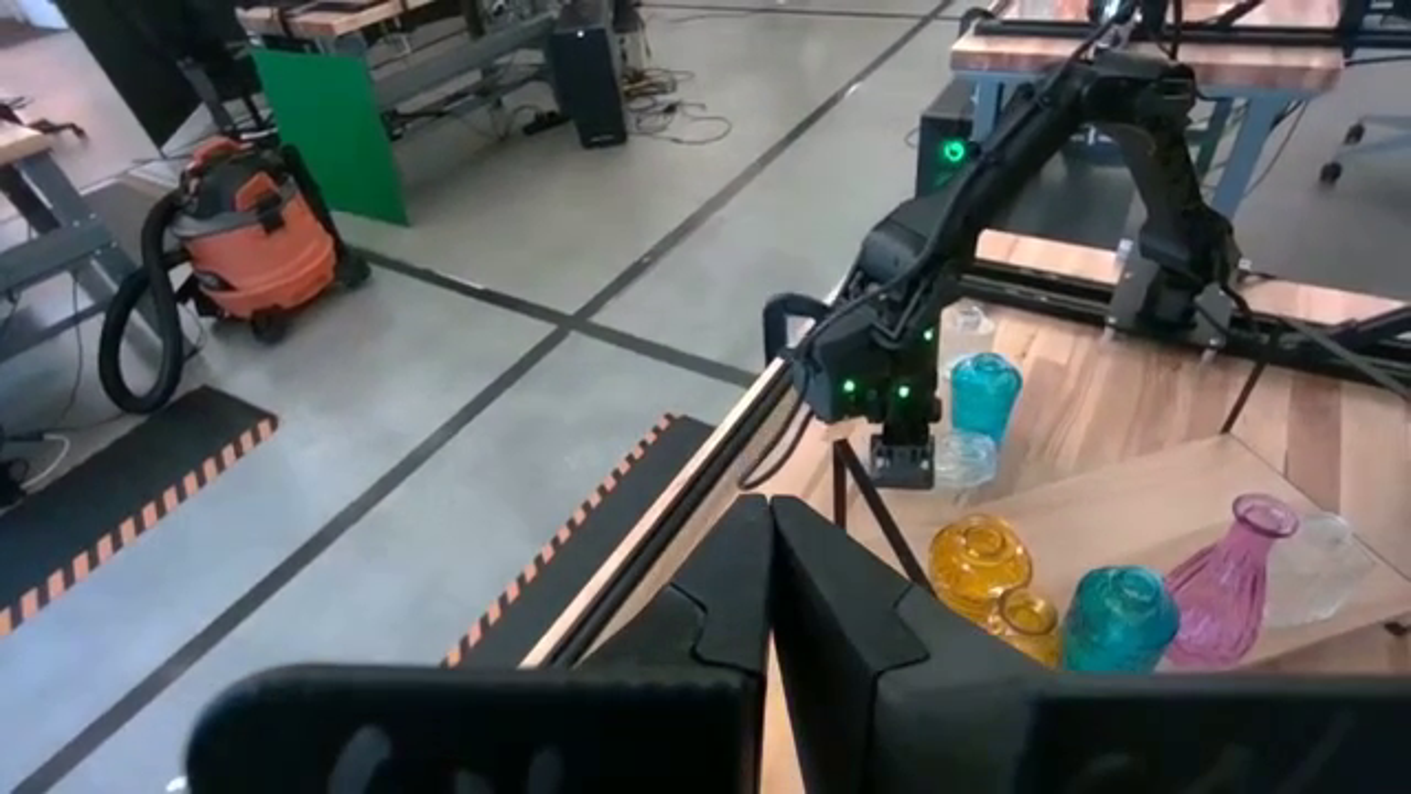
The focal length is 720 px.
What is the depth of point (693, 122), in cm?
383.4
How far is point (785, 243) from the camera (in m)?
2.82
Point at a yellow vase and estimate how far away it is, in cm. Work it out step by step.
Location: (982, 565)
Edge pixels: (943, 527), (1003, 592)
Apparent span = √((1003 - 943)² + (592 - 527)²) = 88 px
True span ≈ 6.2 cm
Depth = focal length × true span / apparent span = 720 × 6.2 / 88 = 50.7 cm
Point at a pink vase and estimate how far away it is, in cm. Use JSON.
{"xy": [1218, 581], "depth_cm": 48.5}
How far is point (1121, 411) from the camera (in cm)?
78.2
